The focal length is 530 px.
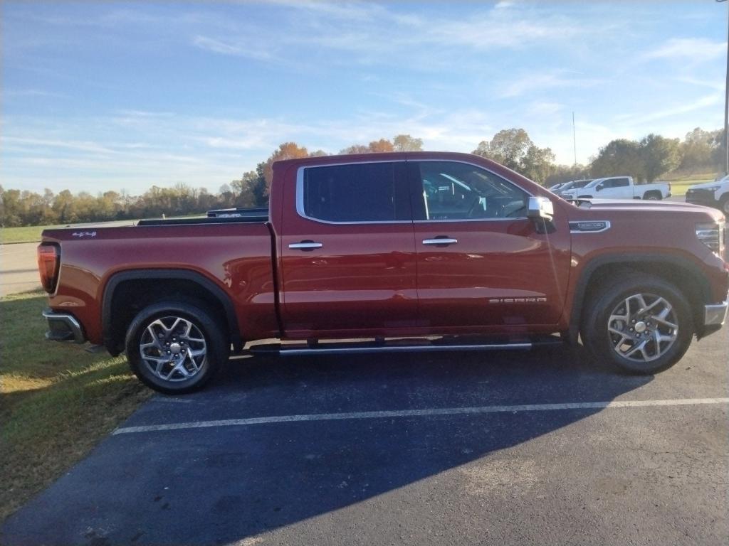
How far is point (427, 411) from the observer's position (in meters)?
4.24

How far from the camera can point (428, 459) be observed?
3.53 meters

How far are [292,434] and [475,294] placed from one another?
194 cm

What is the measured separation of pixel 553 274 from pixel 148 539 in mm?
3599

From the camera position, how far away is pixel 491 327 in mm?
4789

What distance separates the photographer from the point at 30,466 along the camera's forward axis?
149 inches

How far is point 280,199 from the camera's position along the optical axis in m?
4.76

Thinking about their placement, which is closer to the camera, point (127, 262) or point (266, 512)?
point (266, 512)

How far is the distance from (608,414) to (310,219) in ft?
9.44

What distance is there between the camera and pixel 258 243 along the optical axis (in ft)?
15.2

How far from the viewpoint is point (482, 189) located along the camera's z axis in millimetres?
4770

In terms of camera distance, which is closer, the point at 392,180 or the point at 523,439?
the point at 523,439

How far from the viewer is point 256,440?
393cm

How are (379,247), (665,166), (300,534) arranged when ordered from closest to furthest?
(300,534)
(379,247)
(665,166)

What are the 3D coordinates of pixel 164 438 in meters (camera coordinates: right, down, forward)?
(-1.53, 1.27, 4.05)

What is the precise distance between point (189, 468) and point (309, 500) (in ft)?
3.17

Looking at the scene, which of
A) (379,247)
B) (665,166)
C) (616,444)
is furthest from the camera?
(665,166)

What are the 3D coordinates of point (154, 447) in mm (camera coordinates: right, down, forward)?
(-1551, 1293, 3920)

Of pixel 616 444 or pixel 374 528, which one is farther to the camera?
pixel 616 444

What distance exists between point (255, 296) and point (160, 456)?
4.95 feet

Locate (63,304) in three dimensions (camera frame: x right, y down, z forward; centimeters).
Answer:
(-268, 28, 471)

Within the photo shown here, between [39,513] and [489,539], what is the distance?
8.60 ft

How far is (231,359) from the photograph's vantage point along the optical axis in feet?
19.5
